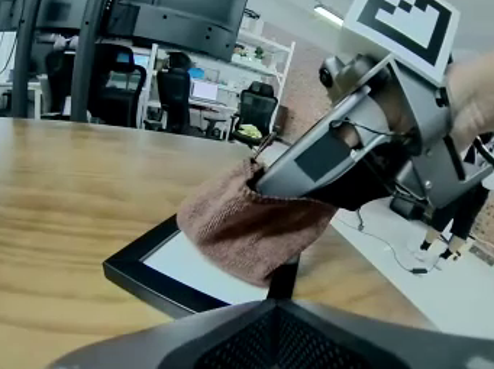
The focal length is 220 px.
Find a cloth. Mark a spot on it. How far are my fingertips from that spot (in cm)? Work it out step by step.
Where the fingertips would meet: at (280, 288), depth ≈ 11.0 cm
Cloth: at (251, 233), depth ≈ 13.5 cm
Forward = object depth − fingertip depth = 13.5 − 11.0 = 2.5 cm
Right of the fingertips ≈ -1.7 cm
Down from the fingertips ≈ -2.5 cm
Total distance = √(forward² + right² + down²) = √(2.5² + (-1.7)² + (-2.5)²) = 3.9 cm
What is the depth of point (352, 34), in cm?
10.0
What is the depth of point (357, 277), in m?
0.179
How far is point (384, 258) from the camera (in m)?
1.640
